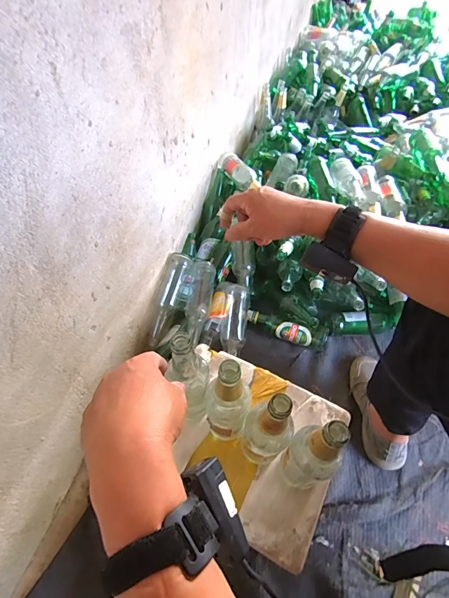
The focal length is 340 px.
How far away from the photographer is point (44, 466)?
656 millimetres

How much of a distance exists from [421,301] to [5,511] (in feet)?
2.40

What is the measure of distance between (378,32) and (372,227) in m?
1.90

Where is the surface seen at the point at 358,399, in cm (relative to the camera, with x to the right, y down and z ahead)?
(33.5, 25.1, 85.2)

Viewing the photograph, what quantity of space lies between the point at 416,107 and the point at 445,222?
0.76 m

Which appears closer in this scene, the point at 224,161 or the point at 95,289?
the point at 95,289

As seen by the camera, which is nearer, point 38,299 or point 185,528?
point 185,528

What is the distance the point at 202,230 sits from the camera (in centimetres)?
110.6

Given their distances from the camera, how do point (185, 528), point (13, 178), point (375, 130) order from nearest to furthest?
point (185, 528) → point (13, 178) → point (375, 130)

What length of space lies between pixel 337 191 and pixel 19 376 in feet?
2.96

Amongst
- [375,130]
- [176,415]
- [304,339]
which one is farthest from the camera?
[375,130]

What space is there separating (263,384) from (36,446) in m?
0.43

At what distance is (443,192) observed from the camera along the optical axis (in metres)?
0.99

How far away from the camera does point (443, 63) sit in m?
1.65

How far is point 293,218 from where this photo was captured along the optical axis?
44.3 cm

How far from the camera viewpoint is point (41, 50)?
0.41 meters

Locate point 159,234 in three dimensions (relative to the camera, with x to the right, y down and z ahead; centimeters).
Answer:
(-16.5, -16.5, 87.1)

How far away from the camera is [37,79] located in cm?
42.1

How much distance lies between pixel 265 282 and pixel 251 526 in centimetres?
65.0

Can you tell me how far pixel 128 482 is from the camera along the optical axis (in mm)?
222

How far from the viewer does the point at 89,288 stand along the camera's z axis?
643mm

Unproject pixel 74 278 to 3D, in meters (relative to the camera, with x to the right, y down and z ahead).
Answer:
(-0.262, -0.036, 0.594)

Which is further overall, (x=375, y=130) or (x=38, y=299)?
(x=375, y=130)
